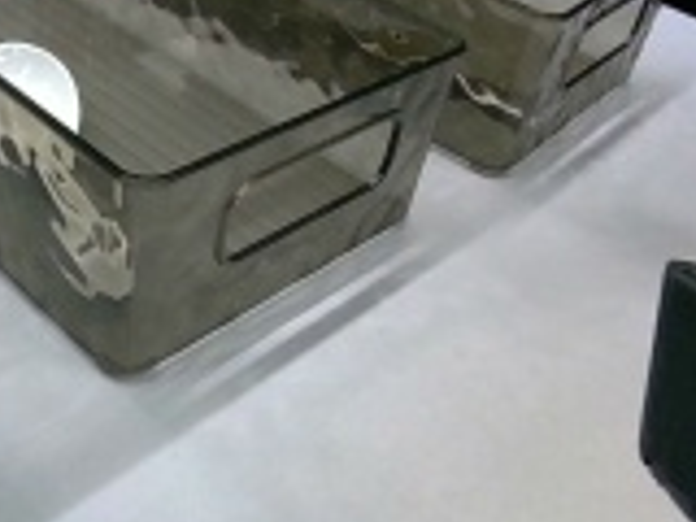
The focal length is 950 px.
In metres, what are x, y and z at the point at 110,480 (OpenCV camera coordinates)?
(-0.066, 0.061, 0.256)

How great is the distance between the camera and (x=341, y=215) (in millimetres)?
330

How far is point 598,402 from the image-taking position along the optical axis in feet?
1.061

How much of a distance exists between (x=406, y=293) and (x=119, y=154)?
0.128 metres

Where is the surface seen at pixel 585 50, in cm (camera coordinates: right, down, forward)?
(10.0, -9.0, 41.8)

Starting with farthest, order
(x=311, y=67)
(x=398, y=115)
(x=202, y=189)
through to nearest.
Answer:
(x=311, y=67) → (x=398, y=115) → (x=202, y=189)

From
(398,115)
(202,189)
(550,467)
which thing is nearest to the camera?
(202,189)

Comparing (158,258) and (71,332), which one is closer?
(158,258)

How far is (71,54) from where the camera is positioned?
1.397ft

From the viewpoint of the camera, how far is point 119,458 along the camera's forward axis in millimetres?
262

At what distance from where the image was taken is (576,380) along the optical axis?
33.0 cm

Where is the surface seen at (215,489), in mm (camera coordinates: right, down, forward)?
(-38, 64, 262)

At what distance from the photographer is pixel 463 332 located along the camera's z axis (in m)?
0.336

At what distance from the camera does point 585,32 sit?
1.323ft

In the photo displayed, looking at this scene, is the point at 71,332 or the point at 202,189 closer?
the point at 202,189

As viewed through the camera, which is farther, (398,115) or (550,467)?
(398,115)

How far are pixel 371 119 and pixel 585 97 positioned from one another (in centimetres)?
19.0

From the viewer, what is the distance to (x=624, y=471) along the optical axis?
11.89 inches

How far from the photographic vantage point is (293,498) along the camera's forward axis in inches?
10.47

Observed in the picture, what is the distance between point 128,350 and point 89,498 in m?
0.046

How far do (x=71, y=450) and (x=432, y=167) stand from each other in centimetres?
21.3

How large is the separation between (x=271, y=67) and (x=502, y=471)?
19.9 centimetres

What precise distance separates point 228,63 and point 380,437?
200mm
